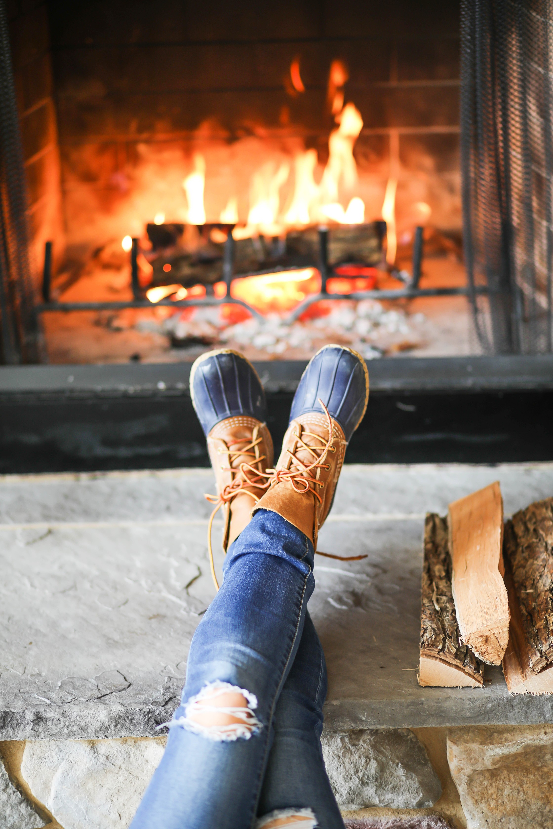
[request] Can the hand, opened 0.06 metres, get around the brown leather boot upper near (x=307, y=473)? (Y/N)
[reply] N
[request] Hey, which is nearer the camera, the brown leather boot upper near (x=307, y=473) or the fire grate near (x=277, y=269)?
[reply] brown leather boot upper
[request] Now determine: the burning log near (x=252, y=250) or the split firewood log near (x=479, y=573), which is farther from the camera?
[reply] burning log
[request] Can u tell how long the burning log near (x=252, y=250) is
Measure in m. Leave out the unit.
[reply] 0.431
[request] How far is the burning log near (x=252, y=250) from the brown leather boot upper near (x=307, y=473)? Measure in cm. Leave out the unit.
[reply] 70.1
